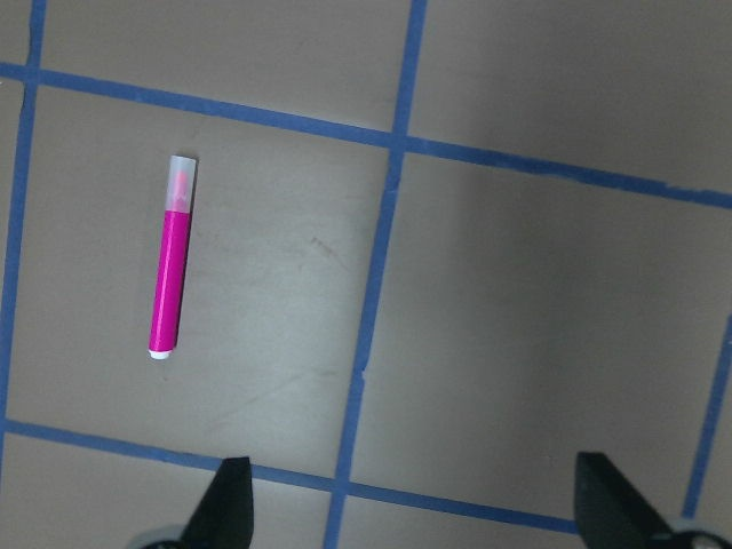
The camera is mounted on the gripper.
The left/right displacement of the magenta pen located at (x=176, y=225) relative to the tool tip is 13.8 centimeters left.
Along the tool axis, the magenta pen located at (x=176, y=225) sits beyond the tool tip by 19.1 centimeters.
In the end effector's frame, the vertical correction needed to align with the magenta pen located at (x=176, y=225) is 6.9 centimeters up.
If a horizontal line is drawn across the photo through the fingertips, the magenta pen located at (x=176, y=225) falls above it.
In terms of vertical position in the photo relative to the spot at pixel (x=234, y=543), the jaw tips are further up.
